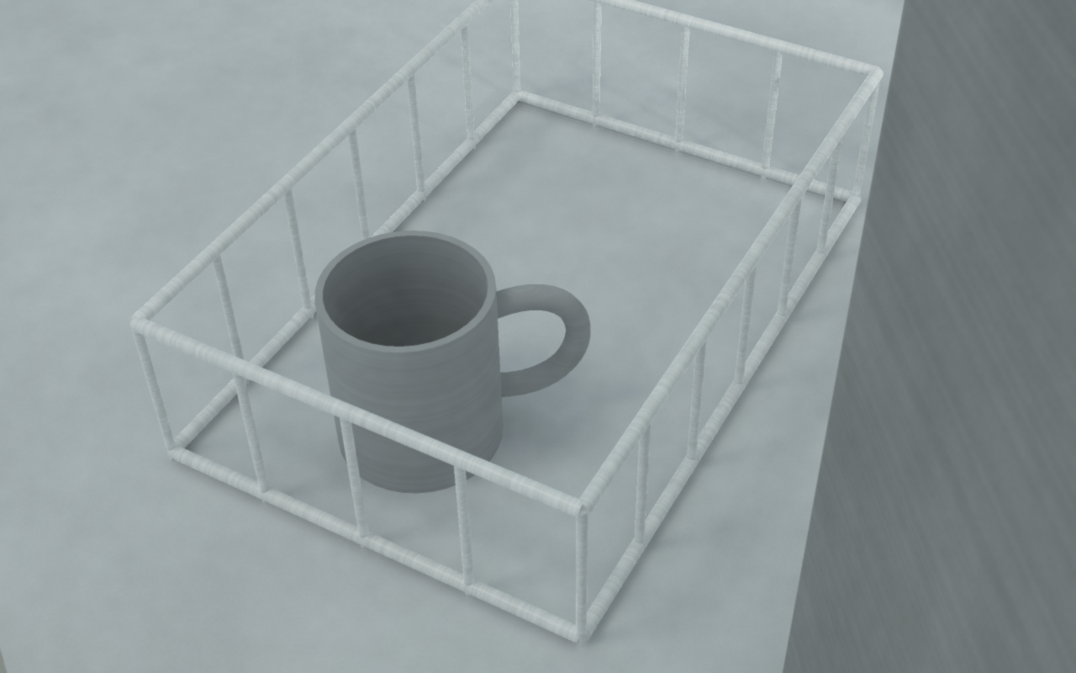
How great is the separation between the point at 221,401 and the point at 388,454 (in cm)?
8.7

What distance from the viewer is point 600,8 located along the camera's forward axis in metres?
0.69

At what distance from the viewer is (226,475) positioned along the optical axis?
56.1 cm

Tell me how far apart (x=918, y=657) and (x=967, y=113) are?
0.413ft

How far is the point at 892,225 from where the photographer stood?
0.31 meters

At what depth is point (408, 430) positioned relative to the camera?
1.581 feet

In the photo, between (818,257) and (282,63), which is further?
(282,63)

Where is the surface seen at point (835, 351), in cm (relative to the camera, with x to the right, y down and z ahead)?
(12.6, 0.6, 61.3)

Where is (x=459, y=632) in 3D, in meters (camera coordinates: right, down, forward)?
(-0.028, 0.105, 0.515)

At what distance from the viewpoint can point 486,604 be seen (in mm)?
523

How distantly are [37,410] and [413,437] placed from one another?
7.96 inches

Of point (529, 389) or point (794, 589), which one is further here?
point (529, 389)

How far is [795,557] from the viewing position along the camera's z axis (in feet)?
1.76

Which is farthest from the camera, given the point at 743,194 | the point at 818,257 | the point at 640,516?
the point at 743,194

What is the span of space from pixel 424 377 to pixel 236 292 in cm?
16.3

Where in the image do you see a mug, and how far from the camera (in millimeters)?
[436,375], 519 millimeters

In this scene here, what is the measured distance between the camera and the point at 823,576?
1.290 ft

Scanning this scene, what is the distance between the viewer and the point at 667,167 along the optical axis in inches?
27.82
